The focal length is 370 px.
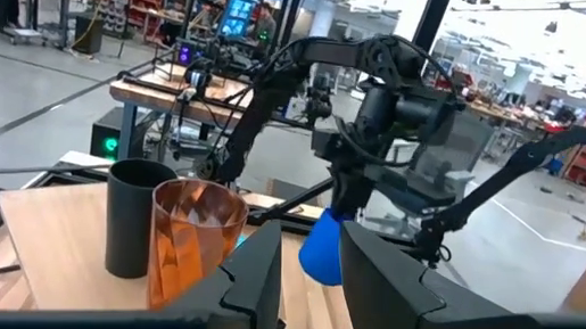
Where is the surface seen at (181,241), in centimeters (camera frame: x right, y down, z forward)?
(-9.7, 6.7, 31.5)

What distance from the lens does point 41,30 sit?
531.4cm

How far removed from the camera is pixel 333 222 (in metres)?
0.50

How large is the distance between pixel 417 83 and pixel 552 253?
4.24m

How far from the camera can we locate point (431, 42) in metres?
0.77

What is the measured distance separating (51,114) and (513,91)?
5.89 m

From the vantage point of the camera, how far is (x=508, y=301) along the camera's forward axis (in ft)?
8.86

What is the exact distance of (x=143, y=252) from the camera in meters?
0.43

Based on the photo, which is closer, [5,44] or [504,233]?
[504,233]

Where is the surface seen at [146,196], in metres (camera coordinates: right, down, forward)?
(-0.158, 0.034, 0.391)

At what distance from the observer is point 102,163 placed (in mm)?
971

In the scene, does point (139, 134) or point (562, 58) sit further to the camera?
point (562, 58)

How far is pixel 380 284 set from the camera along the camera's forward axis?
75 millimetres

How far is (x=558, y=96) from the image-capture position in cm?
531.5

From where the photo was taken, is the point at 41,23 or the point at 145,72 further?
the point at 41,23

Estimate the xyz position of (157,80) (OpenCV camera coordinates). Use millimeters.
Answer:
(-769, -476, 2075)

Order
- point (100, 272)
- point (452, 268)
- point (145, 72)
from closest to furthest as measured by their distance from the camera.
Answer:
1. point (100, 272)
2. point (145, 72)
3. point (452, 268)

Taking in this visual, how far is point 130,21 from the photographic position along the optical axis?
552.2 cm

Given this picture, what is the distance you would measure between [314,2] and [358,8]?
0.63m

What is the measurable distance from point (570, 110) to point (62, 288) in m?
6.55

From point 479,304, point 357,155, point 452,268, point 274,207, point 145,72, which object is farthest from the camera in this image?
point 452,268

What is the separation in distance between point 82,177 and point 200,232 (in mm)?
717

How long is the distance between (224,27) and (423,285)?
336.1cm
